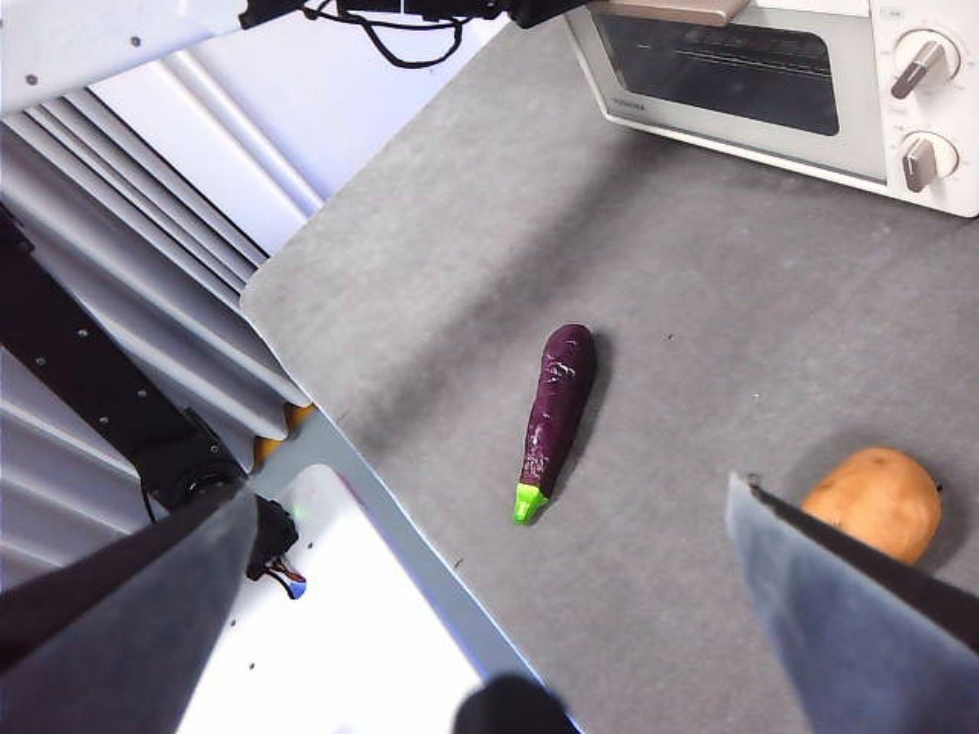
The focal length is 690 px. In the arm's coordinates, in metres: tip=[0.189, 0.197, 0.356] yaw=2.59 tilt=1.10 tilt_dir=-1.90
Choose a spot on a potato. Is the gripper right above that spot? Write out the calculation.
Potato: at (878, 497)
Where the gripper would land: below the image
Offset right in the image ≈ 0.104 m
Offset up in the image ≈ 0.117 m
Image right, in the arm's axes = (cos(yaw), sin(yaw)) = (cos(2.59), sin(2.59)) = (-0.852, 0.524)
Image up, in the arm's axes = (-sin(yaw), cos(yaw)) = (-0.524, -0.852)
Move = offset right × image right + offset up × image up = 0.104 × (-0.852, 0.524) + 0.117 × (-0.524, -0.852) = (-0.150, -0.045) m
New position = tip + move = (0.189, 0.197) + (-0.150, -0.045) = (0.039, 0.152) m
Length of the move = √((-0.150)² + (-0.045)²) = 0.157 m
Lined up (within 0.02 m)? 0.157 ≥ 0.02, so no
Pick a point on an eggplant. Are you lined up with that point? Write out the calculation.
Eggplant: at (569, 363)
Where the gripper would land: below the image
Offset right in the image ≈ -0.069 m
Offset up in the image ≈ 0.283 m
Image right, in the arm's axes = (cos(yaw), sin(yaw)) = (cos(2.59), sin(2.59)) = (-0.852, 0.524)
Image up, in the arm's axes = (-sin(yaw), cos(yaw)) = (-0.524, -0.852)
Move = offset right × image right + offset up × image up = -0.069 × (-0.852, 0.524) + 0.283 × (-0.524, -0.852) = (-0.090, -0.277) m
New position = tip + move = (0.189, 0.197) + (-0.090, -0.277) = (0.099, -0.080) m
Length of the move = √((-0.090)² + (-0.277)²) = 0.291 m
Lined up (within 0.02 m)? 0.291 ≥ 0.02, so no
